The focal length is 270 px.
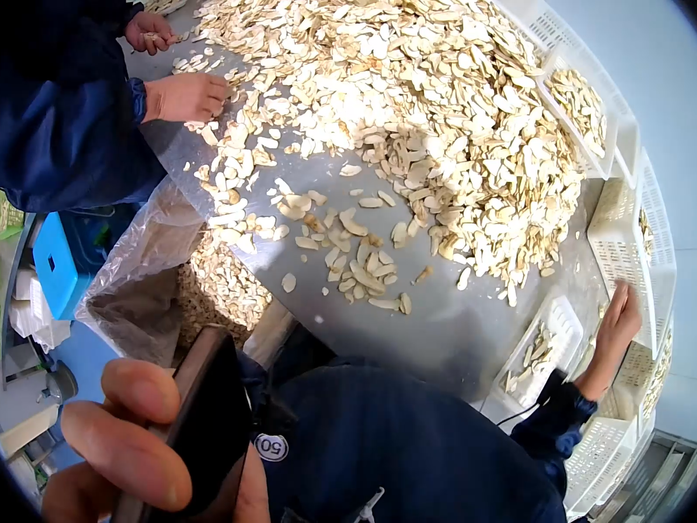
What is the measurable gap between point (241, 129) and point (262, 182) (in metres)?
0.10

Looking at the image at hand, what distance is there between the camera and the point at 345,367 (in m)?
0.29

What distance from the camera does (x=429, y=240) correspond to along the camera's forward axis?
16.68 inches

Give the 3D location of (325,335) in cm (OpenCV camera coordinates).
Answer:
(-3.5, 11.4, 39.9)

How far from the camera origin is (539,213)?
36.3 centimetres

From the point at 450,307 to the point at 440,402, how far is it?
209mm

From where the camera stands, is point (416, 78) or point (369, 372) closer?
point (369, 372)

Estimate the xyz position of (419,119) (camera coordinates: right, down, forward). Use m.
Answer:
(0.111, -0.225, 0.371)

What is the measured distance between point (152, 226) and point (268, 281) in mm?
393

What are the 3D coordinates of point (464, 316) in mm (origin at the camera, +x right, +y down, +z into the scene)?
(201, 96, 429)

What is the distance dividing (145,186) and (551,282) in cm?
103.3

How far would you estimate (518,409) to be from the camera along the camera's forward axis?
1.382 ft

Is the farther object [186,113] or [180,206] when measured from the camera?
[180,206]

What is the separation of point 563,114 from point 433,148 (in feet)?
0.75

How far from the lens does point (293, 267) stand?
0.39 meters

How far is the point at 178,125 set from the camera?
36.9cm

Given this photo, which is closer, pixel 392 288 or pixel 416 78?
pixel 416 78

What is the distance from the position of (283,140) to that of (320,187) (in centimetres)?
10.3

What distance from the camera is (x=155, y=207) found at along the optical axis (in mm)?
465

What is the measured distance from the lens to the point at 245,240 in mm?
379

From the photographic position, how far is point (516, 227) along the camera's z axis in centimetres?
37.9

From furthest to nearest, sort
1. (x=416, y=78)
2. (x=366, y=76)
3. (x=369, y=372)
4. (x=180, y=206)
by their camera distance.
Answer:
1. (x=180, y=206)
2. (x=366, y=76)
3. (x=416, y=78)
4. (x=369, y=372)

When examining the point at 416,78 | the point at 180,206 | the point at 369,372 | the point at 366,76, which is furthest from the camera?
the point at 180,206
